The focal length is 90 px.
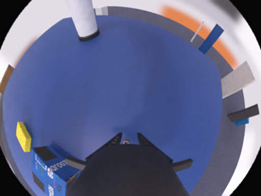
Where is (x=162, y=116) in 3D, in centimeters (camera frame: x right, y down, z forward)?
(6.8, 3.9, 17.4)

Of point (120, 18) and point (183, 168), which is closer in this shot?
point (183, 168)

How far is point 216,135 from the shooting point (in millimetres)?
159

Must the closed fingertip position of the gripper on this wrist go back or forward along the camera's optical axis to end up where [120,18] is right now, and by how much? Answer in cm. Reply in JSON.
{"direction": "forward", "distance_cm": 18.2}

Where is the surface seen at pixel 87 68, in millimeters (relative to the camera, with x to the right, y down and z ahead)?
(-115, -78, 202)

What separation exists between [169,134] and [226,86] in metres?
2.140

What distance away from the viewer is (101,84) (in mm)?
189

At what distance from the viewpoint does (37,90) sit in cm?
17.2

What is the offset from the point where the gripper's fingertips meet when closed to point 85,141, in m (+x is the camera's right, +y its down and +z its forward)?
(-0.091, 0.028, 0.005)

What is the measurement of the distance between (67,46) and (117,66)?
0.838 ft

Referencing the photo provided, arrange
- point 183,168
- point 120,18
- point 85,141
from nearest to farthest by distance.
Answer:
point 183,168, point 85,141, point 120,18

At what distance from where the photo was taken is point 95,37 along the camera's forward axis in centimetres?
24.9

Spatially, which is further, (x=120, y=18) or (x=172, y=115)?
(x=120, y=18)

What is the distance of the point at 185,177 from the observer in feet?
0.400

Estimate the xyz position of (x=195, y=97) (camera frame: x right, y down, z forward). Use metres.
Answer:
(0.180, -0.002, 0.194)

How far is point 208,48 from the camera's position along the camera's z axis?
76.5 cm

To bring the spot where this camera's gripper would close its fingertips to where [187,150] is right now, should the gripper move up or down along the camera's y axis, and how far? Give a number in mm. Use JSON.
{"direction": "down", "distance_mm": 63}

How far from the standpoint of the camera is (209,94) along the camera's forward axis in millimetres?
202

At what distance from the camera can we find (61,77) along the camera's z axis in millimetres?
191

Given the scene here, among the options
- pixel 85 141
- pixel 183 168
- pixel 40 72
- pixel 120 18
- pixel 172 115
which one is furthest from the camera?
pixel 120 18

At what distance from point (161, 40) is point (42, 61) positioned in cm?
52.2

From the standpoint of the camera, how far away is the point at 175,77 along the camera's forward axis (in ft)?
0.682

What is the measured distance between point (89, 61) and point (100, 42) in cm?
9.4

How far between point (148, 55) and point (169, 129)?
0.666 ft

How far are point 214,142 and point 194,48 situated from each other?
395mm

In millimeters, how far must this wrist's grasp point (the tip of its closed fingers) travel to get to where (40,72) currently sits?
399
